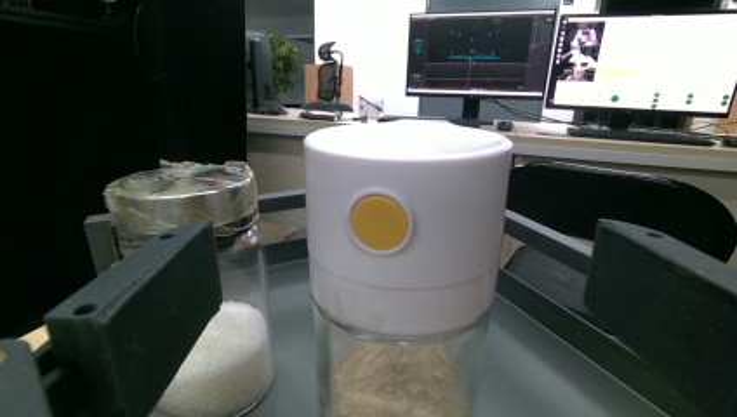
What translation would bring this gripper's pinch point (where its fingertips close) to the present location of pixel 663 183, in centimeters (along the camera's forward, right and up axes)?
(60.6, 55.6, 5.5)

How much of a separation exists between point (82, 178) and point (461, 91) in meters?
1.514

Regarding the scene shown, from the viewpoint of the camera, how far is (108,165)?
51.16 inches

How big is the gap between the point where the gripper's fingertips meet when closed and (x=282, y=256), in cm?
23.5

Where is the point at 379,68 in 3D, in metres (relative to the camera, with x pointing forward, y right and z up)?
(2.818, 0.090, 1.043)

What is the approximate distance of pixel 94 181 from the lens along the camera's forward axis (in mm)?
1259

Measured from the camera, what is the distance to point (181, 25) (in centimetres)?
133.6

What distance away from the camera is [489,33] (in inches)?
64.05

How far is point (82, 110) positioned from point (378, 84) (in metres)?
2.028

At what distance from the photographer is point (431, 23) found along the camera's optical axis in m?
1.692

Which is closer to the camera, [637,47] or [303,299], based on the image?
[303,299]

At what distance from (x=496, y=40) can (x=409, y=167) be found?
1.775 meters

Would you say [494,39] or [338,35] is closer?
[494,39]

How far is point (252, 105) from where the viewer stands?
1985 mm

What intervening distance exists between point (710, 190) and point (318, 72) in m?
2.492

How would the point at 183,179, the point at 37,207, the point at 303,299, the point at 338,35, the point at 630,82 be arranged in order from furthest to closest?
the point at 338,35 → the point at 630,82 → the point at 37,207 → the point at 303,299 → the point at 183,179

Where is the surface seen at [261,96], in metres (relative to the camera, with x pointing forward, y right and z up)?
(2.014, -0.565, 0.598)

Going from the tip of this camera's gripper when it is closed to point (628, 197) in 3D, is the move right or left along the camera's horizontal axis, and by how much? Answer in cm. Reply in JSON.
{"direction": "right", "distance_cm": 52.0}

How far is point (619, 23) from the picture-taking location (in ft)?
4.633

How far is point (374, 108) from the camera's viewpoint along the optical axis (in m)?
1.817

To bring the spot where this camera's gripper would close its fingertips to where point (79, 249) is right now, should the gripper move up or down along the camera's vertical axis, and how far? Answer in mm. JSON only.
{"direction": "down", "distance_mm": 128}

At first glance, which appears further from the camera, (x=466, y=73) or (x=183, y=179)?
(x=466, y=73)

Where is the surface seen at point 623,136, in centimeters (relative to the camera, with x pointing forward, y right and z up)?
(140.3, 95.4, 26.9)

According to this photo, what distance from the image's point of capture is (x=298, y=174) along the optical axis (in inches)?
67.65

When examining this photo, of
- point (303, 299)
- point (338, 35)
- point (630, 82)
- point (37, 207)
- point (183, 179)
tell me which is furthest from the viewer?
point (338, 35)

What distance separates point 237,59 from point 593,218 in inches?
48.47

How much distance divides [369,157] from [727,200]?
1.638 meters
